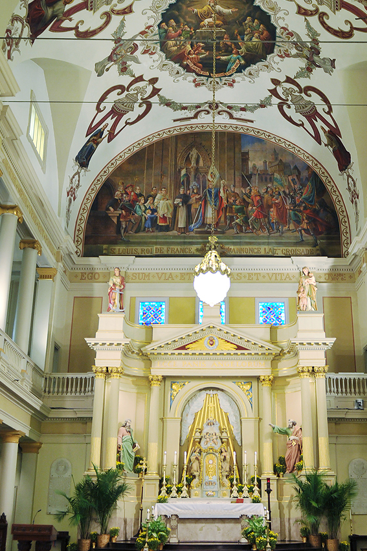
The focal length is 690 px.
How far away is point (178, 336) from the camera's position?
19650 mm

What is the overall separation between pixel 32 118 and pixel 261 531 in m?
11.7

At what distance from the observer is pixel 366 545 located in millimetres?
18135

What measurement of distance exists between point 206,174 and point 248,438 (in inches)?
339

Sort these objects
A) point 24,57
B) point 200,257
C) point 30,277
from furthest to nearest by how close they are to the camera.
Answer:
point 200,257, point 30,277, point 24,57

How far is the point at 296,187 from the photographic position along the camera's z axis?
2250 centimetres

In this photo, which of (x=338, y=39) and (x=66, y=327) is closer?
(x=338, y=39)

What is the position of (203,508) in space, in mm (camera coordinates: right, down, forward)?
(443, 5125, 15079)

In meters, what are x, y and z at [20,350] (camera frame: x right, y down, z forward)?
(-4.02, 1.87, 17.32)

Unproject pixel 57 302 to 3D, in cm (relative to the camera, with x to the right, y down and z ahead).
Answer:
(-382, 82, 2124)

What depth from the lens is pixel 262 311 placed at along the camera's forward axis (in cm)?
2193

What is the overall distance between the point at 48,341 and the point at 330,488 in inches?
361

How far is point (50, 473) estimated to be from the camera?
19.8 m

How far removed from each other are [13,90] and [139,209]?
9.02m

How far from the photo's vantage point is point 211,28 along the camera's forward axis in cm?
1828

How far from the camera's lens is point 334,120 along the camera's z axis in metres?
20.2

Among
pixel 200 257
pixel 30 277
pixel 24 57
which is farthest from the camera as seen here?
pixel 200 257

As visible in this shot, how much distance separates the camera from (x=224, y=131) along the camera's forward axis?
2272 centimetres

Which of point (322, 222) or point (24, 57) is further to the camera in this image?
point (322, 222)

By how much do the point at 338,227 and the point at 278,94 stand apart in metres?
4.71

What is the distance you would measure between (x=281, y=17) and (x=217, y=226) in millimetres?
7071

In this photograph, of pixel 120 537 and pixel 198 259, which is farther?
pixel 198 259

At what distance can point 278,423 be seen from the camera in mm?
19591
